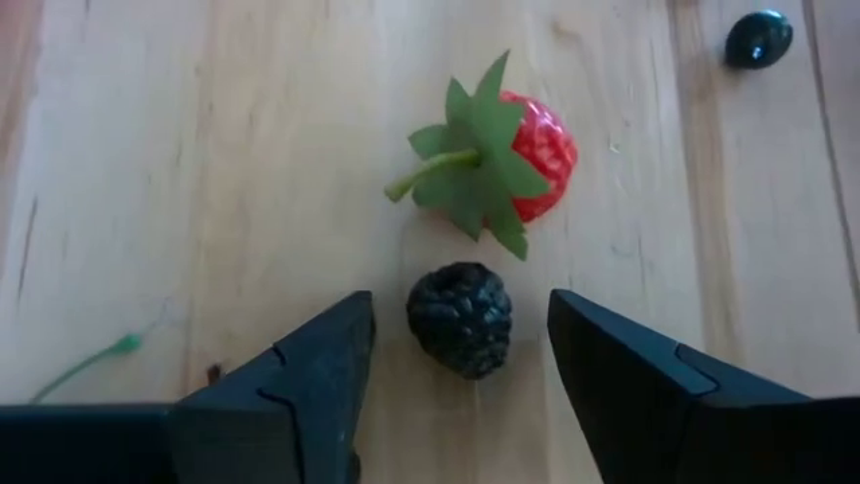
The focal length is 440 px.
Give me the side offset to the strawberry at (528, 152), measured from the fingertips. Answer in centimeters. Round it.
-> Right: 1 cm.
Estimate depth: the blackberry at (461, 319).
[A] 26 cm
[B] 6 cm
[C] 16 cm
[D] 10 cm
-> [D]
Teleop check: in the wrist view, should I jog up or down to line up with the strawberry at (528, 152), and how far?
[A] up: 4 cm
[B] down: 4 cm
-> [A]
